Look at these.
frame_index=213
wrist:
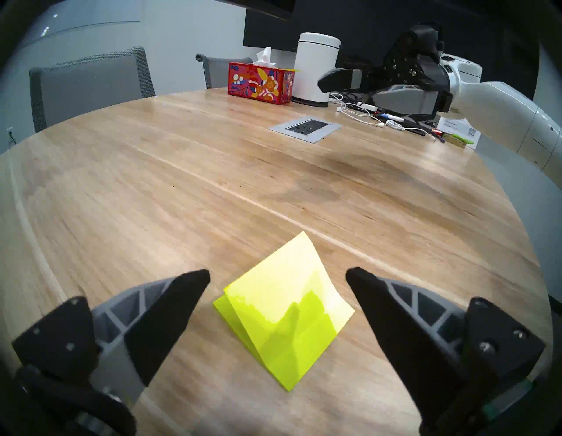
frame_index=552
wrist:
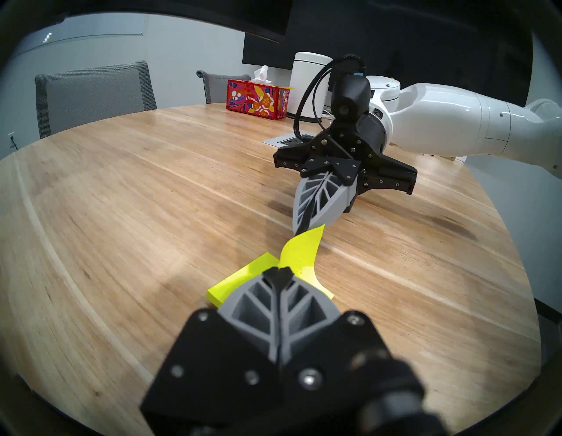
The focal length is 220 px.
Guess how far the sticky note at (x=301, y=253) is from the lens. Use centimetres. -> 15.4
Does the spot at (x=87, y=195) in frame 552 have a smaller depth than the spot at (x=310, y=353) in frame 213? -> no
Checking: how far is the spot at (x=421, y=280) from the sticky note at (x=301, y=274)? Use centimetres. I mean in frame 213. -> 13.8
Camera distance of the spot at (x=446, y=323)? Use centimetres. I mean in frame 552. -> 17.8
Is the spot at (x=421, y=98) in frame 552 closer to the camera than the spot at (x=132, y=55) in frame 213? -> yes
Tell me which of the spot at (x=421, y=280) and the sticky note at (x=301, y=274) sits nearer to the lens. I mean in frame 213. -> sticky note at (x=301, y=274)
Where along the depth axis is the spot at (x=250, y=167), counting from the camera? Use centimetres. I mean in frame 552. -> 39.5
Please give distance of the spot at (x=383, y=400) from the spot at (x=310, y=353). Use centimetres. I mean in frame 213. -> 5.7
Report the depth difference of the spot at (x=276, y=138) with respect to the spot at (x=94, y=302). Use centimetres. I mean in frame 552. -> 44.0
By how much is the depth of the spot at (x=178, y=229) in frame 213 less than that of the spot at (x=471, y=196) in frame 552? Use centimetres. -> 29.5
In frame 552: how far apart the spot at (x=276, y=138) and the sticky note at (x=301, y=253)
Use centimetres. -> 49.4
